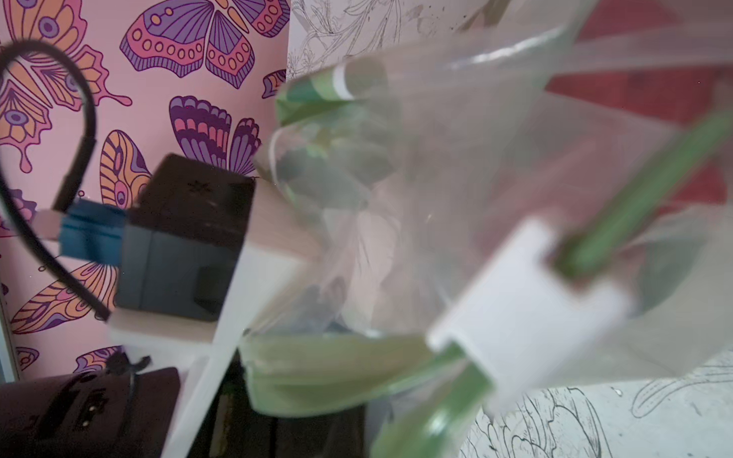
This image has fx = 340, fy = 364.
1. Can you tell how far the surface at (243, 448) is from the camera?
roughly 114 mm
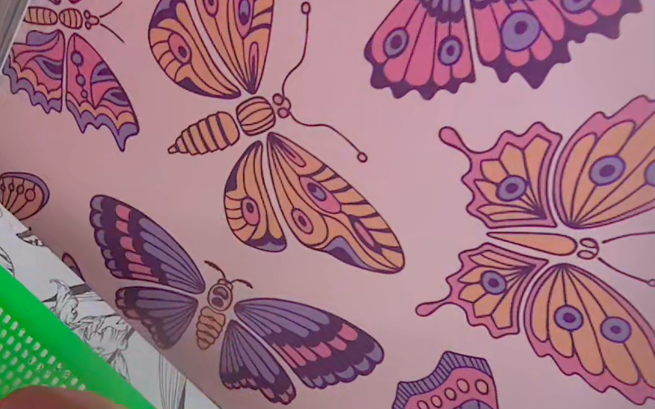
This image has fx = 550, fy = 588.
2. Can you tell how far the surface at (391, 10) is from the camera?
roughly 458 mm
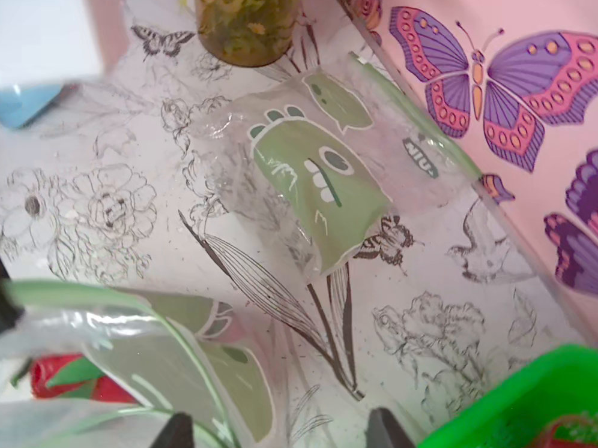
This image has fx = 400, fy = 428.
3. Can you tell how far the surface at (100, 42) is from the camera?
roughly 88 mm
